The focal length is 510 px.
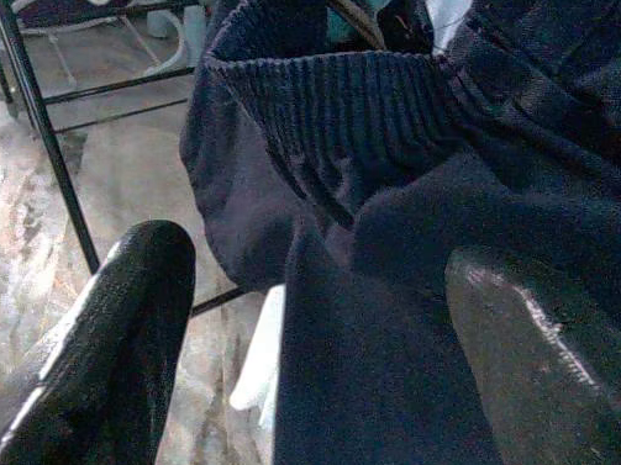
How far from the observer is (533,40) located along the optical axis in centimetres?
11.6

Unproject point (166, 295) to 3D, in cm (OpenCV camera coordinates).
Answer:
(-2.3, 1.0, 7.8)

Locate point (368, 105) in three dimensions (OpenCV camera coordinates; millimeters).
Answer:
(15, -32, 128)

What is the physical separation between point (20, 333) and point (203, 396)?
0.320 meters

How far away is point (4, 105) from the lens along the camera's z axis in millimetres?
1193

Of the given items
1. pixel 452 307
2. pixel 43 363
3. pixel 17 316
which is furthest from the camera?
pixel 17 316

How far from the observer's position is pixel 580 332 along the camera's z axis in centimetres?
6.8

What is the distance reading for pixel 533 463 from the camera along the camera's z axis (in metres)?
0.073

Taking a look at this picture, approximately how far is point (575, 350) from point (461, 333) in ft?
0.108

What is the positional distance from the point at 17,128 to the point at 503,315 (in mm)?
1302

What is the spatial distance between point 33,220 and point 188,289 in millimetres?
1006

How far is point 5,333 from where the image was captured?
79.8cm

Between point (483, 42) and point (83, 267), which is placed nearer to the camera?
point (483, 42)

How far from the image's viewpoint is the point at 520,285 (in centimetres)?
7.8

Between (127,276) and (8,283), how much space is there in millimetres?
938

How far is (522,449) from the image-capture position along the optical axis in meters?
0.075

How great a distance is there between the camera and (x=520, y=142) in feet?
0.407

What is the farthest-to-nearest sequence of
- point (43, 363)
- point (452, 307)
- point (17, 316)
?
point (17, 316)
point (452, 307)
point (43, 363)

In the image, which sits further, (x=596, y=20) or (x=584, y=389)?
(x=596, y=20)

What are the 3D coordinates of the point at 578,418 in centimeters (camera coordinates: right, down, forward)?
(3.2, 2.3, 6.2)

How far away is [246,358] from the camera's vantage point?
0.837m

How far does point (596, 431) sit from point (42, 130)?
702 millimetres

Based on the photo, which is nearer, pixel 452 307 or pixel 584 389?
pixel 584 389
